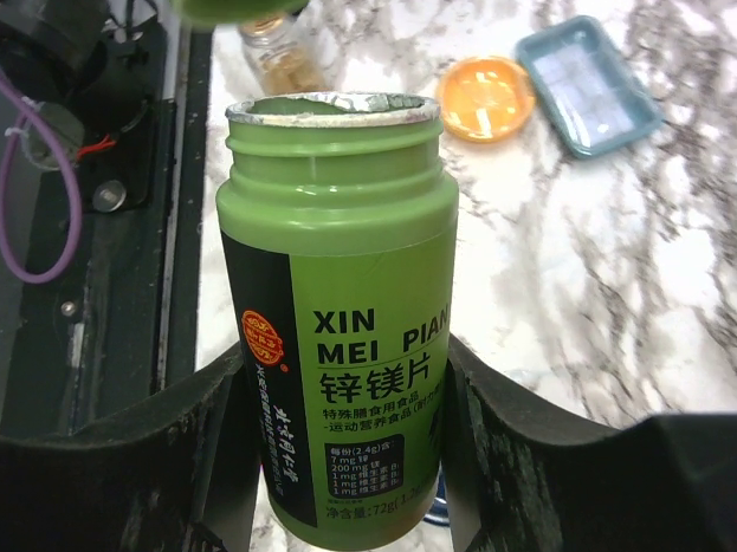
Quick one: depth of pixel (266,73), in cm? 35.3
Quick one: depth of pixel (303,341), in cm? 8.5
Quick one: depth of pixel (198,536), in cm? 8.3
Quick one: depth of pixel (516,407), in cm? 8.4
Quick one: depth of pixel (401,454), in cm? 10.0
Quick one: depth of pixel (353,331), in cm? 8.4
